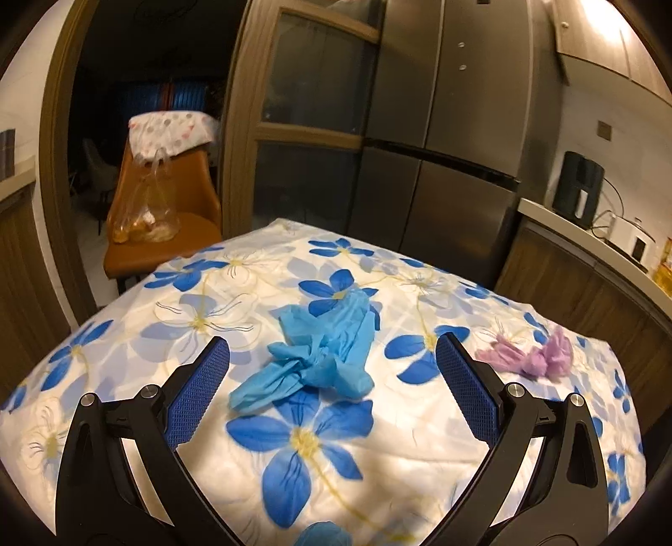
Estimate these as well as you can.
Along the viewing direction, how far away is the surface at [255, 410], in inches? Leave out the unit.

5.5

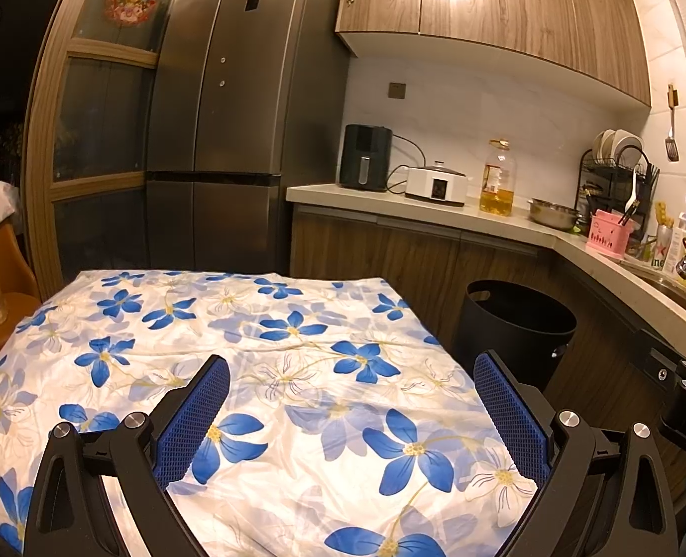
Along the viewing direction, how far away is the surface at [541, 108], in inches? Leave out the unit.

44.4

